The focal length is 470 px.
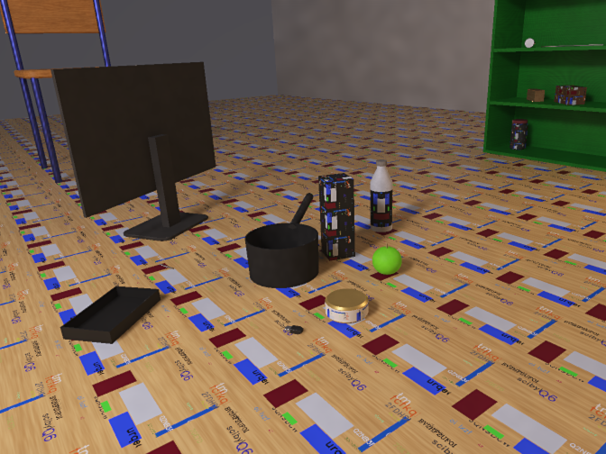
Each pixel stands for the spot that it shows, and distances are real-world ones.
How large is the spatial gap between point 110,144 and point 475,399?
3.456 ft

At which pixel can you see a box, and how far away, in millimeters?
(337, 215), 1149 millimeters

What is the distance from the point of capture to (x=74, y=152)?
1163mm

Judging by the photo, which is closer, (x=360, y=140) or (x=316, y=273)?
(x=316, y=273)

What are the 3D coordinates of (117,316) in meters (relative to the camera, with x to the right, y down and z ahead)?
(-0.373, 0.181, 0.983)

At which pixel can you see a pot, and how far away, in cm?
(283, 261), 103.7 cm

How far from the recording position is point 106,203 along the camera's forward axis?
4.155 ft

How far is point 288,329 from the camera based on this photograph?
889 millimetres

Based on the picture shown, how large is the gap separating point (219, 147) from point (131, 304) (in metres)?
1.84

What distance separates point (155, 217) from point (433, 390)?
3.653 ft

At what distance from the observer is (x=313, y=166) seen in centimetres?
218.8

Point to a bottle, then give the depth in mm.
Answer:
(381, 198), 1318 mm

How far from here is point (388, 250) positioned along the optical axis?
3.510 ft

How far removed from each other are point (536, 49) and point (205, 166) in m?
1.47

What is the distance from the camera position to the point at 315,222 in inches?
57.34

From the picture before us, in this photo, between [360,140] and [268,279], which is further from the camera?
[360,140]

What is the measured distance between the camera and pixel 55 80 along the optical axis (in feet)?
3.61

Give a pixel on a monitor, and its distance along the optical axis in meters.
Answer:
[137,137], 1.341 meters

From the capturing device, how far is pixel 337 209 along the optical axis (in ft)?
3.75

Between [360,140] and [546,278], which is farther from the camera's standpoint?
[360,140]

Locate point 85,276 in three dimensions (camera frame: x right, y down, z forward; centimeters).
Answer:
(-52.6, 11.9, 118.5)
